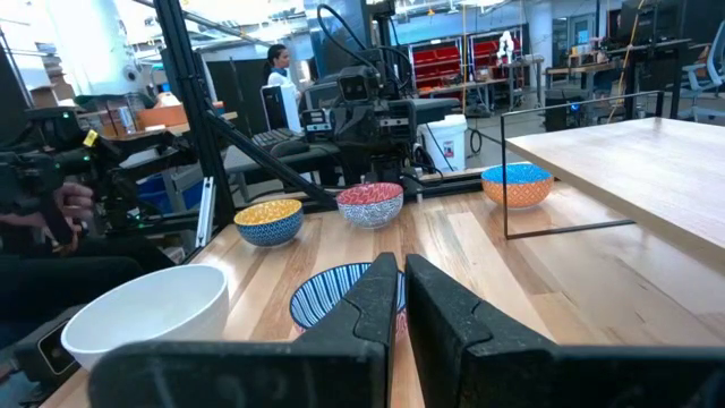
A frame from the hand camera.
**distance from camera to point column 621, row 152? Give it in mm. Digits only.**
350

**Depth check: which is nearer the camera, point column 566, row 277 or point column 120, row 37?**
point column 566, row 277

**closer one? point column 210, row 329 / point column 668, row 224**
point column 668, row 224

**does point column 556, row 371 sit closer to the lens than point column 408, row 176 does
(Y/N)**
Y

